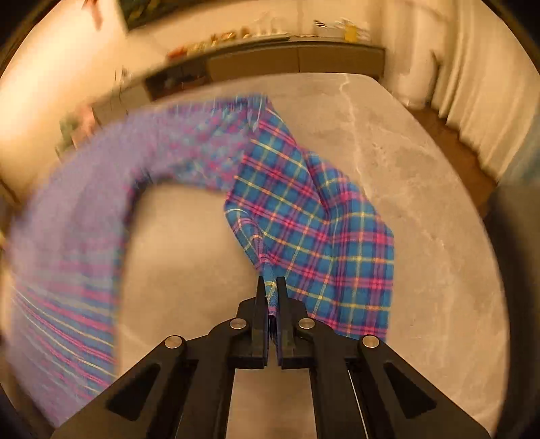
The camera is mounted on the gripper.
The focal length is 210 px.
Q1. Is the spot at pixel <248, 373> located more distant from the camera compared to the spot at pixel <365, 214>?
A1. Nope.

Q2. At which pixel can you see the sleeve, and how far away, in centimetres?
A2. <323, 243>, 14 centimetres

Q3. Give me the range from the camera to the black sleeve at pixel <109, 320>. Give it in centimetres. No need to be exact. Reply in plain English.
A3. I can't spot any black sleeve.

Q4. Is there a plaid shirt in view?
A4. Yep.

